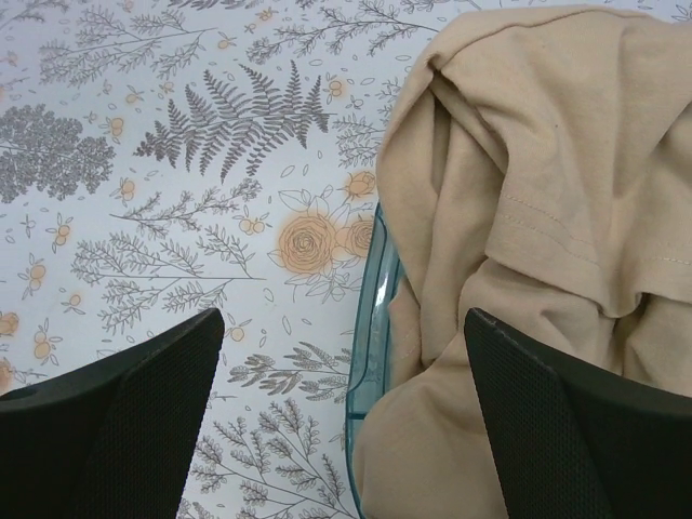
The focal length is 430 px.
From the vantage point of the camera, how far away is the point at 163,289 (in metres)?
0.302

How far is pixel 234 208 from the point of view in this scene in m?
0.308

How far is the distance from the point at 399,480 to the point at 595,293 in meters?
0.105

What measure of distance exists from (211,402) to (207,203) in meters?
0.141

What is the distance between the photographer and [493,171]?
6.93 inches

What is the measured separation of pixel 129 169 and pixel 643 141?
0.335 metres

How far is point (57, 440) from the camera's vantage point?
0.215 ft

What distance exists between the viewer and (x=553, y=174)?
15.2cm

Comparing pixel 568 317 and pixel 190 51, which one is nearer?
pixel 568 317

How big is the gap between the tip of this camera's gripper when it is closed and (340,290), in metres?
0.132

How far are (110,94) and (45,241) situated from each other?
132 millimetres

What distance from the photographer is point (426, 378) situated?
0.558ft

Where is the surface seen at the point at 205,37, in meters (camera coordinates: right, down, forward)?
(-0.116, -0.188, 0.349)

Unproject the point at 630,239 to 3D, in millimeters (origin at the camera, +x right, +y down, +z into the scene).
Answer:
(126, -11, 187)

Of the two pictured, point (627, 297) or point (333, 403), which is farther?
point (333, 403)

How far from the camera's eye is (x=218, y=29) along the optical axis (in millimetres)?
348

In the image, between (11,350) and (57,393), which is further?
(11,350)

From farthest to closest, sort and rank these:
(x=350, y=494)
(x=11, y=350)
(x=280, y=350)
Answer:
1. (x=11, y=350)
2. (x=280, y=350)
3. (x=350, y=494)

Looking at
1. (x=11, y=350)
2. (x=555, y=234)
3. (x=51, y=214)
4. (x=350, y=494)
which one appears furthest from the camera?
(x=51, y=214)

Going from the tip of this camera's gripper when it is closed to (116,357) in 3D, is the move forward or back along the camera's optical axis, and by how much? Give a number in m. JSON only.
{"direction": "back", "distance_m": 0.050}

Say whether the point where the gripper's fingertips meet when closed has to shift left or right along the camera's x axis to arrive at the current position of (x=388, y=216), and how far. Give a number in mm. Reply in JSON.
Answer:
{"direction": "right", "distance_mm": 19}

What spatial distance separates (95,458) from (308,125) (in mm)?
276

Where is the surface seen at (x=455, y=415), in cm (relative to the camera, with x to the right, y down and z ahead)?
(4.2, 5.8, 16.1)

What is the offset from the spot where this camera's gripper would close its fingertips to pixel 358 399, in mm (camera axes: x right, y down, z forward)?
(7, 40, 35)

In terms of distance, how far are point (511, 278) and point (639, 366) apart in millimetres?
75

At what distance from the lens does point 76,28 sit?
1.228 feet

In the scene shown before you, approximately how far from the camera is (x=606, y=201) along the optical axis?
18.6cm
